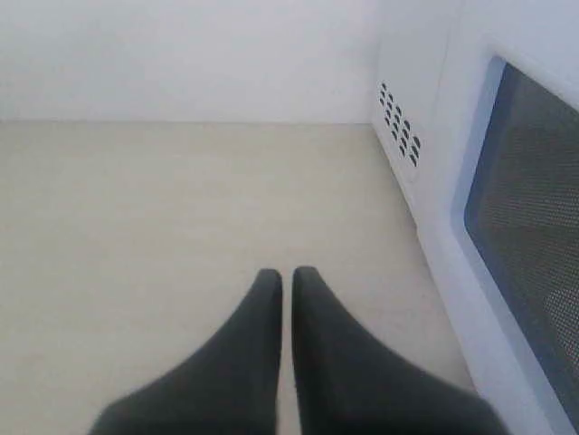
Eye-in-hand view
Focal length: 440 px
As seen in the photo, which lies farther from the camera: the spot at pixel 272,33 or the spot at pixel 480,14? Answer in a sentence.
The spot at pixel 272,33, it's more distant.
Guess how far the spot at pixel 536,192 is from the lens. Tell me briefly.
Depth: 24.0 cm.
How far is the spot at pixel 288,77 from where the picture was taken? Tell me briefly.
Close to 59.9 cm.
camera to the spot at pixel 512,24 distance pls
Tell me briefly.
Depth: 24.0 cm.
